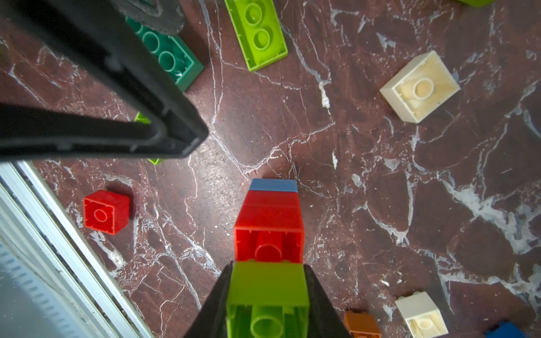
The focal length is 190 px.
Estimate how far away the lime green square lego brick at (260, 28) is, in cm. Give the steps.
Actual size: about 3.3 cm
Edges: (237, 36), (279, 22)
Apparent size = sqrt((279 - 237)^2 + (36 - 22)^2) = 44 px
Distance from the camera = focal length * actual size / apparent size = 190 * 3.3 / 44 = 14.2 cm
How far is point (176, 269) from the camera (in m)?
0.23
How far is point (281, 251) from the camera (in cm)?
8.6
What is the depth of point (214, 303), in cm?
7.0
